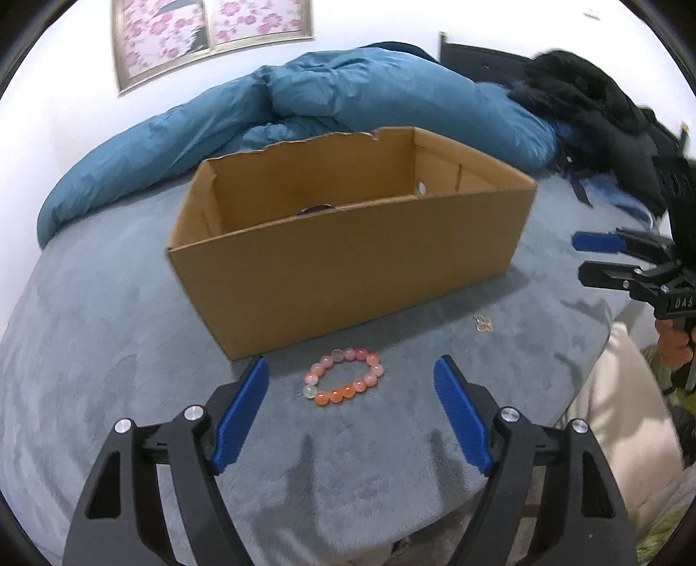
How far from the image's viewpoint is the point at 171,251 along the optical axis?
12.2 cm

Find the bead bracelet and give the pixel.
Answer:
[344, 383]

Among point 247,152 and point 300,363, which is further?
point 247,152

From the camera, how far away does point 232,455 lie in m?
0.065

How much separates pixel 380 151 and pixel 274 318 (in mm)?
282

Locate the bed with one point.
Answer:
(109, 348)

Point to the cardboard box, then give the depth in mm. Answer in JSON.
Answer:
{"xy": [348, 270], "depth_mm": 178}

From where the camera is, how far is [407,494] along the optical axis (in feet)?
0.431

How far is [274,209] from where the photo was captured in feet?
1.117

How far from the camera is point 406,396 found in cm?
17.9

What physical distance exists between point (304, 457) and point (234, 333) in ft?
0.329

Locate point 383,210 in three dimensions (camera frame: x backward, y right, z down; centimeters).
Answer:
(-15.2, 2.1, -4.9)

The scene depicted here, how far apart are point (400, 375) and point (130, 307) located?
30.9 centimetres

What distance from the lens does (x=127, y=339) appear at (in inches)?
8.28

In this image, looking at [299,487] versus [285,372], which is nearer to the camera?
[299,487]

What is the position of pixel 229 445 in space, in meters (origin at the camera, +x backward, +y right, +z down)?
(-0.066, -0.036, 0.046)

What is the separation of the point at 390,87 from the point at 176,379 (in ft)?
1.832

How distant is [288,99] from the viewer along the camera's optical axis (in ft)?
1.599

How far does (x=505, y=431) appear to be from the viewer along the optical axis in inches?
2.45

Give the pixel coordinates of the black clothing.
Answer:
[587, 113]

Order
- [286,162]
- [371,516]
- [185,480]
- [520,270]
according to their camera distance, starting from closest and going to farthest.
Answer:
[185,480]
[371,516]
[520,270]
[286,162]
